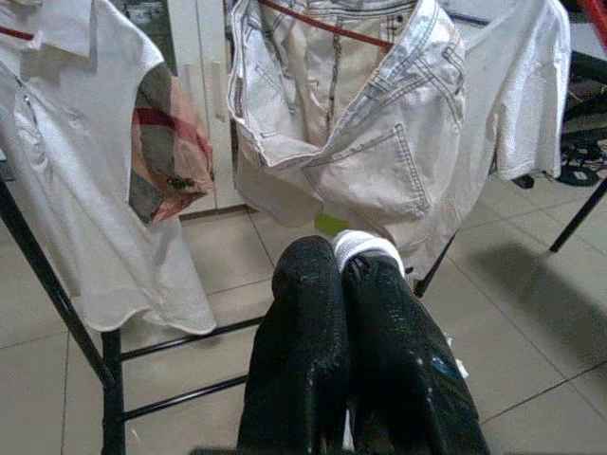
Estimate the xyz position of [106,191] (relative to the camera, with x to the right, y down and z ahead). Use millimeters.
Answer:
(-245, -46, 473)

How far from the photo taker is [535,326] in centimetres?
102.8

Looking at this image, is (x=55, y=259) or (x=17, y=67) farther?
(x=55, y=259)

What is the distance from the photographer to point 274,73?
565 mm

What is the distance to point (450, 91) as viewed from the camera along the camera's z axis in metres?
0.454

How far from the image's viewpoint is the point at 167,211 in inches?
17.76

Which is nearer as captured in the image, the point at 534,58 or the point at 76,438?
the point at 534,58

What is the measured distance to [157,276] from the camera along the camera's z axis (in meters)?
0.575

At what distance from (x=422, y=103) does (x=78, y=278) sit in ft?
1.850

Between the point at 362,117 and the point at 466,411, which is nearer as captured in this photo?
the point at 466,411

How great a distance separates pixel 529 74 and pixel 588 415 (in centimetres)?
78.8

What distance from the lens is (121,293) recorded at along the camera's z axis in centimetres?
62.1

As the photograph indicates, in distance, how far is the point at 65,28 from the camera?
34.5cm

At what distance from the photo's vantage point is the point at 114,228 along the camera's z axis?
511mm

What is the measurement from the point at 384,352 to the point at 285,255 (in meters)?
0.034

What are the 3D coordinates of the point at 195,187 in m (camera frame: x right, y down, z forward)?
(-0.116, -0.043, 0.407)

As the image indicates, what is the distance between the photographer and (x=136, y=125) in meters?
0.387

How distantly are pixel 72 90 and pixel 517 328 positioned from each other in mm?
1093

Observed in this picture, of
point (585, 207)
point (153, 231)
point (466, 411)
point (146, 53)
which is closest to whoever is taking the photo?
point (466, 411)

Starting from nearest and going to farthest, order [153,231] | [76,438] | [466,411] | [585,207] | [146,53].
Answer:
[466,411]
[146,53]
[153,231]
[76,438]
[585,207]

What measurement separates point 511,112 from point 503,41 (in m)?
0.101

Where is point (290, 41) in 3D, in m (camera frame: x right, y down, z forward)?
(-0.022, -0.262, 0.538)

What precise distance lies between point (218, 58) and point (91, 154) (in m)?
0.572
